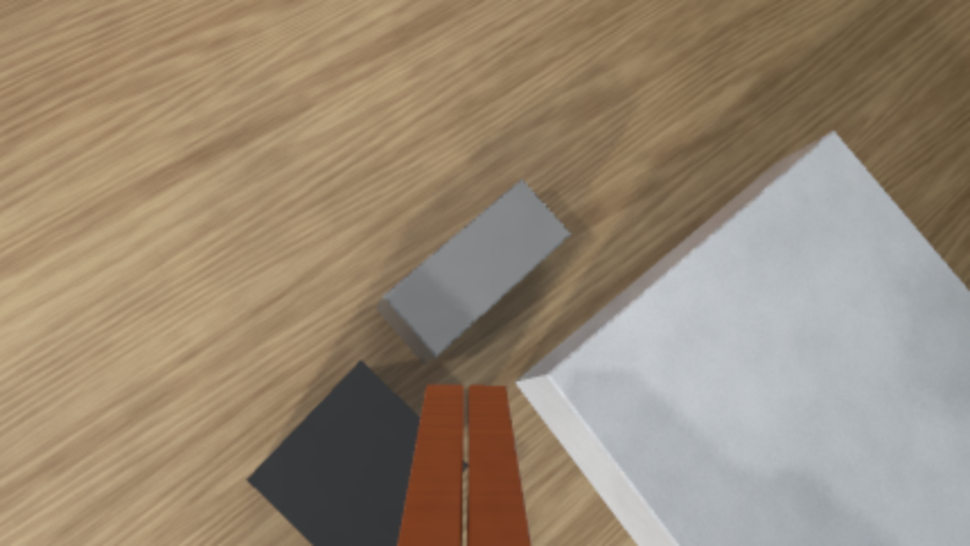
- the box at pixel (x=813, y=438) offset left or right of the jaws: 11.2 centimetres right.
- end effector lateral offset to the block at pixel (x=346, y=474): 3.4 centimetres left.
- forward gap from the gripper tips along the gripper's pointing direction to the block at pixel (x=346, y=474): 4.3 centimetres.
